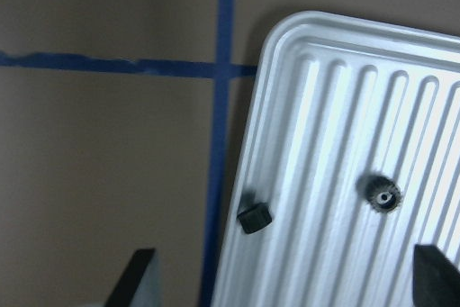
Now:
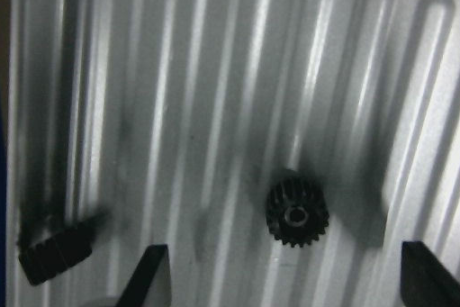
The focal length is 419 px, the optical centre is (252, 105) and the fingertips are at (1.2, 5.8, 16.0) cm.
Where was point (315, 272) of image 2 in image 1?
[387, 229]
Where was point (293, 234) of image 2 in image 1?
[380, 207]
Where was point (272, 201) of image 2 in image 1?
[371, 189]
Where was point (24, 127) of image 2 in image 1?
[253, 149]
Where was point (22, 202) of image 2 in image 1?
[242, 190]
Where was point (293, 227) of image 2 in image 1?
[380, 203]
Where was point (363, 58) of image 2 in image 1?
[421, 114]
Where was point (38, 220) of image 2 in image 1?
[247, 200]
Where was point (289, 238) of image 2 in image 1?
[378, 209]
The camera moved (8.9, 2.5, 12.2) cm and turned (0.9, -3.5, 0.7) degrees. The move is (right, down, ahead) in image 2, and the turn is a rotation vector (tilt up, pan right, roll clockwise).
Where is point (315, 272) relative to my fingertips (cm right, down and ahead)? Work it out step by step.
Same point in image 1: (387, 229)
Lens distortion: small
With the camera's turn undone = (387, 229) rotated by (-0.9, 3.5, -0.7) degrees = (418, 237)
Parallax in x = 418 - 315 = 103 px
Pixels from centre = 418 - 252 = 166 px
Depth = (focal length * move right - pixels from centre * move ahead) / parallax = (419 * 8.9 - 166 * 12.2) / 103 = (3729.1 - 2025.2) / 103 = 1703.9 / 103 = 16.5 cm
Right of the camera = (x - centre x) * depth / focal length = (315 - 252) * 16.5 / 419 = 2.5 cm
Down from the camera = (y - centre y) * depth / focal length = (272 - 105) * 16.5 / 419 = 6.6 cm
Offset = (right, down, depth) - fingertips = (2.5, 6.6, 16.5) - (1.2, 5.8, 16.0) = (1.3, 0.8, 0.5) cm
Between the fingers? yes
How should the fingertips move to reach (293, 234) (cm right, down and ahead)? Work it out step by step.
Same point in image 1: (380, 207)
Lens distortion: small
With the camera's turn undone = (380, 207) rotated by (-0.9, 3.5, -0.7) degrees = (410, 214)
Parallax in x = 410 - 293 = 117 px
Pixels from centre = 410 - 252 = 158 px
Depth = (focal length * move right - pixels from centre * move ahead) / parallax = (419 * 8.9 - 158 * 12.2) / 117 = (3729.1 - 1927.6) / 117 = 1801.5 / 117 = 15.4 cm
Right of the camera = (x - centre x) * depth / focal length = (293 - 252) * 15.4 / 419 = 1.5 cm
Down from the camera = (y - centre y) * depth / focal length = (234 - 105) * 15.4 / 419 = 4.7 cm
Offset = (right, down, depth) - fingertips = (1.5, 4.7, 15.4) - (1.2, 5.8, 16.0) = (0.3, -1.1, -0.6) cm
Between the fingers? maybe
